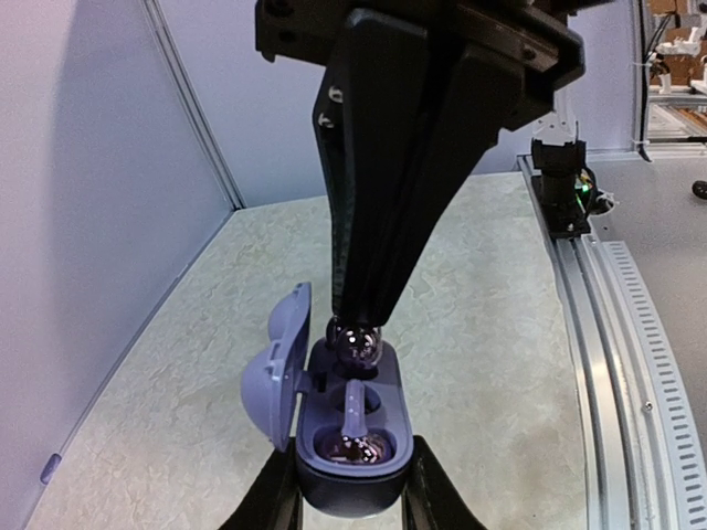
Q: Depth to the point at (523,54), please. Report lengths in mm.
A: 87 mm from the camera.
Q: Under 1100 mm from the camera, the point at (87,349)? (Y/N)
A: Y
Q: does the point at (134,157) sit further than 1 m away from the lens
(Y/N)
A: N
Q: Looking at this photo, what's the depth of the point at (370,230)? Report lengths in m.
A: Maybe 0.091 m.
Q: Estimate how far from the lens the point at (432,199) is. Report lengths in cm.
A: The camera is 9.0 cm from the point at (432,199).
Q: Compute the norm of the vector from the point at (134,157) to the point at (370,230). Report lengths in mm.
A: Somewhere around 781 mm.
